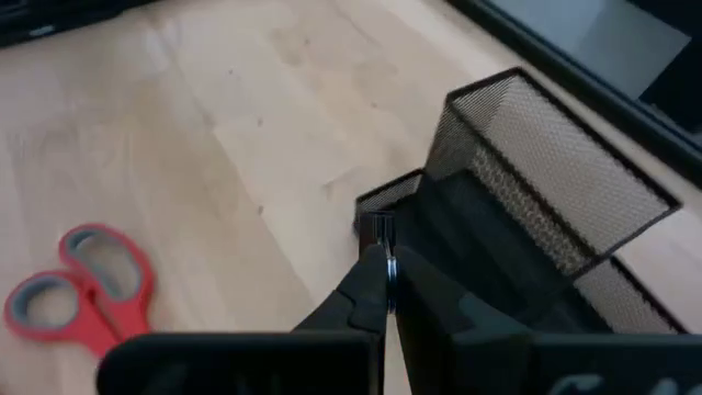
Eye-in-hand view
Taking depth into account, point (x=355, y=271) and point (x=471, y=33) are 370 millimeters apart.
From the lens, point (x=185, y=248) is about 237 millimeters away.
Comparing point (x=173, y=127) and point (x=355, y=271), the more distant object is point (x=173, y=127).
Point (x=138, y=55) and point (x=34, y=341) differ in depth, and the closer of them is point (x=34, y=341).
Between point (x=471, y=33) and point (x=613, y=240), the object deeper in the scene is point (x=471, y=33).
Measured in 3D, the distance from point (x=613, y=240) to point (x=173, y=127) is 309 millimeters.
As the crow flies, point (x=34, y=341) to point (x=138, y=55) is 259 millimeters.
